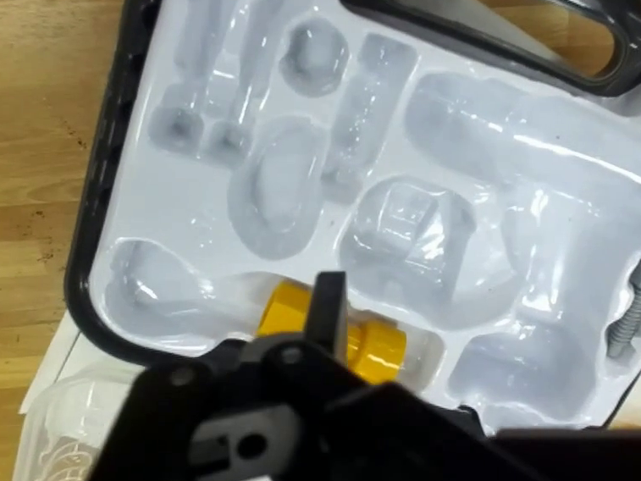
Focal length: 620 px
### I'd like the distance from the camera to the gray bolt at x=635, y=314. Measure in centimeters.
Roughly 28.8 centimeters.

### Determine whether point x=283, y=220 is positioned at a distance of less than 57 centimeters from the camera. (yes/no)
yes

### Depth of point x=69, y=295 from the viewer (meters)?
0.295 meters.

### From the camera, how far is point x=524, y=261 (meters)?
Close to 0.308 meters.

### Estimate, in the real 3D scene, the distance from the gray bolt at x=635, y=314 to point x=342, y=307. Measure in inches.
It's about 8.3 inches.

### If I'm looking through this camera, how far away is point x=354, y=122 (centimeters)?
It's roughly 26.3 centimeters from the lens.

